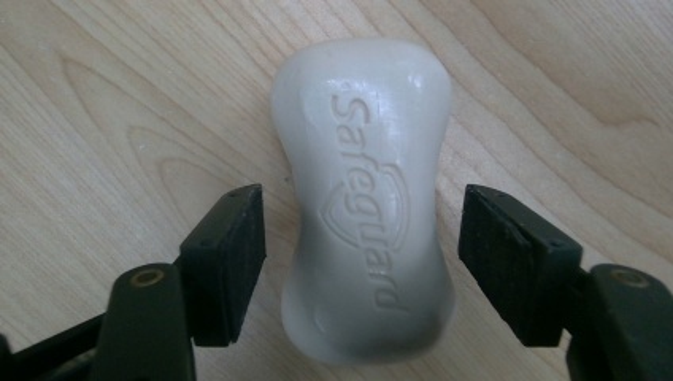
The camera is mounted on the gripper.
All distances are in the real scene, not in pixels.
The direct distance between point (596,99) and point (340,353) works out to 117 mm.
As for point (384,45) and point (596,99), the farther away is point (596,99).
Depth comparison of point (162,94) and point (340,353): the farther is point (162,94).
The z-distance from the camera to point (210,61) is 115 mm.
